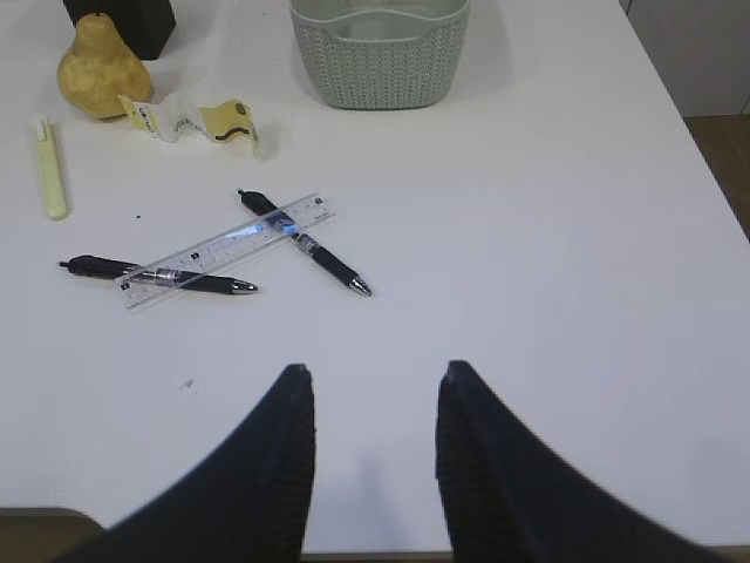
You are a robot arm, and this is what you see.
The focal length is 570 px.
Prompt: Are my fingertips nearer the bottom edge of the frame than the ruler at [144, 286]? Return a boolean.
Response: True.

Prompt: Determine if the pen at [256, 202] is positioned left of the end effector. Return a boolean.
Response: true

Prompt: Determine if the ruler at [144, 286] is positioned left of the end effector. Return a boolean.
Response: true

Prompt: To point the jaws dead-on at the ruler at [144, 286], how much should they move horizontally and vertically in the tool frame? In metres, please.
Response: The in-plane displacement from the gripper axis to the ruler at [144, 286] amounts to 0.15 m left and 0.11 m down.

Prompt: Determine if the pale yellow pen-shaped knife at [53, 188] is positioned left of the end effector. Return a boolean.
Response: true

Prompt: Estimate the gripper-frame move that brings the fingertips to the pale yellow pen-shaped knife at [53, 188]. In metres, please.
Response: The hand-frame displacement from the fingertips to the pale yellow pen-shaped knife at [53, 188] is 0.25 m left, 0.07 m down and 0.36 m forward.

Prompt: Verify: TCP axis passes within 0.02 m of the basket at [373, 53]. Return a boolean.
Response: false

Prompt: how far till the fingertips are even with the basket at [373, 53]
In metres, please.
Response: The remaining forward travel before the fingers are even with the basket at [373, 53] is 0.39 m.

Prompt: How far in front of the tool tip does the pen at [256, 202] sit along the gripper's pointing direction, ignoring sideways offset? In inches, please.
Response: Along where the gripper points, the separation between its tips and the pen at [256, 202] is 13 in.

